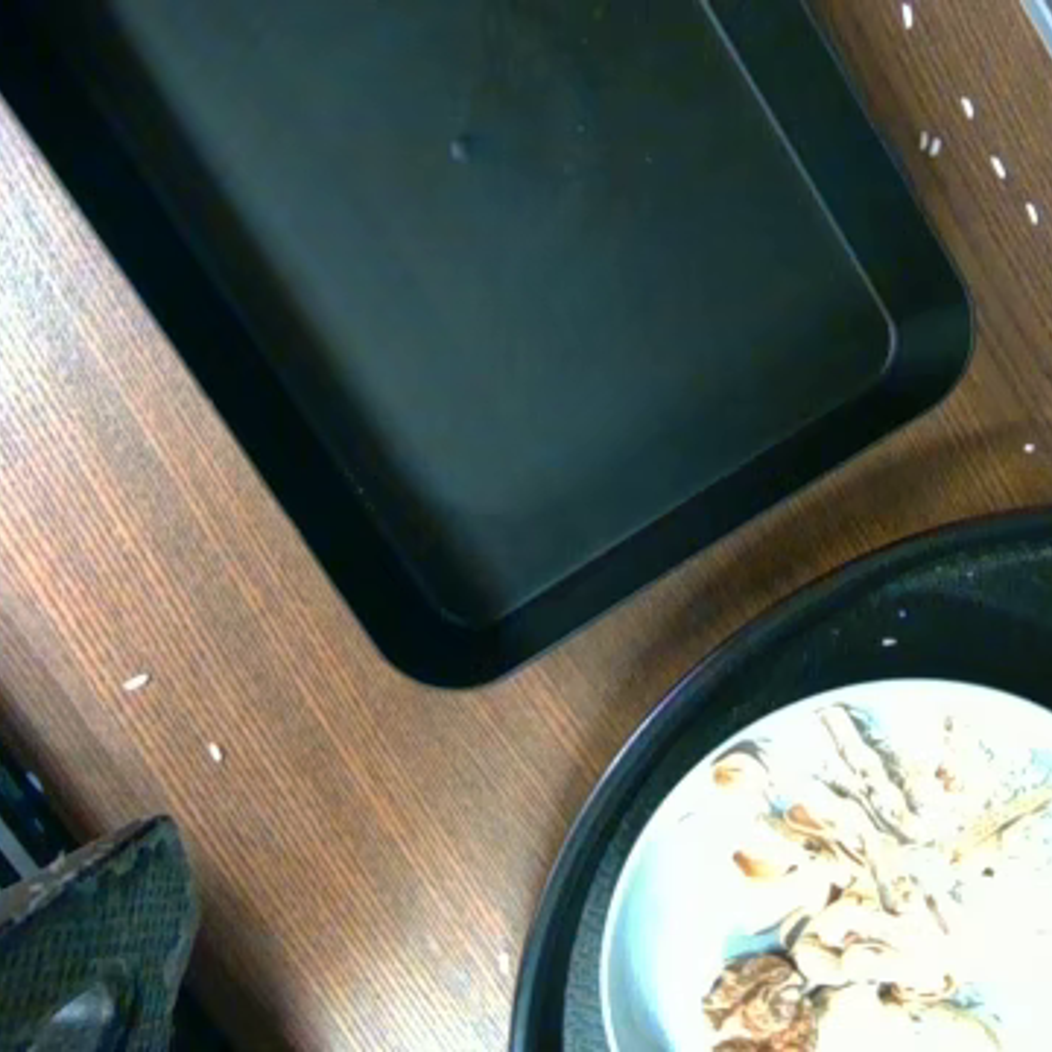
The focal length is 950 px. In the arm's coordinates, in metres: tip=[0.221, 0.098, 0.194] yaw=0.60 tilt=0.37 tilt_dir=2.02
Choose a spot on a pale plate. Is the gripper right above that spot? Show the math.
Pale plate: pixel (679, 919)
Going straight down, the gripper lands at: (619, 584)
Offset right in the picture ≈ 0.021 m
Offset up in the picture ≈ -0.110 m
Picture right, in the arm's axes = (cos(yaw), sin(yaw)) = (cos(0.60), sin(0.60)) = (0.825, 0.565)
Picture up, in the arm's axes = (-sin(yaw), cos(yaw)) = (-0.565, 0.825)
Move = offset right × picture right + offset up × picture up = 0.021 × (0.825, 0.565) + (-0.110) × (-0.565, 0.825) = (0.079, -0.079) m
New position = tip + move = (0.221, 0.098) + (0.079, -0.079) = (0.300, 0.019) m
Length of the move = √(0.079² + (-0.079)²) = 0.112 m
Lined up (within 0.02 m)? 0.112 ≥ 0.02, so no
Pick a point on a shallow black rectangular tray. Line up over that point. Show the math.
Shallow black rectangular tray: pixel (518, 235)
Going straight down, the gripper lands at: (619, 584)
Offset right in the picture ≈ -0.030 m
Offset up in the picture ≈ 0.104 m
Picture right, in the arm's axes = (cos(yaw), sin(yaw)) = (cos(0.60), sin(0.60)) = (0.825, 0.565)
Picture up, in the arm's axes = (-sin(yaw), cos(yaw)) = (-0.565, 0.825)
Move = offset right × picture right + offset up × picture up = -0.030 × (0.825, 0.565) + 0.104 × (-0.565, 0.825) = (-0.084, 0.069) m
New position = tip + move = (0.221, 0.098) + (-0.084, 0.069) = (0.137, 0.167) m
Length of the move = √((-0.084)² + 0.069²) = 0.109 m
Lined up to begin with (within 0.02 m)? 0.109 ≥ 0.02, so no
